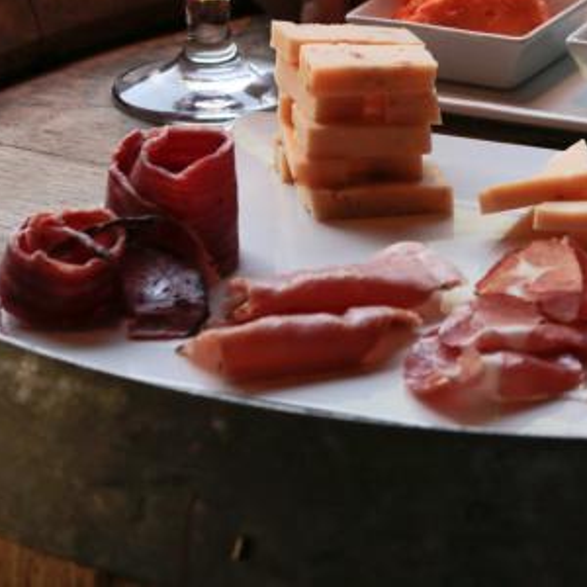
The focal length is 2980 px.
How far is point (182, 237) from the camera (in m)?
0.970
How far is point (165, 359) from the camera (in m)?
0.924
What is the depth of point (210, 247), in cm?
98.7
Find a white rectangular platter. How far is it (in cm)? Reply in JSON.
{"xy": [476, 255], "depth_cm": 101.5}
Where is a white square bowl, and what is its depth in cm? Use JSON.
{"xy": [494, 45], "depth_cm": 116.0}
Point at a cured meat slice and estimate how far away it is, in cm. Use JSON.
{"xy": [300, 343], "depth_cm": 91.3}
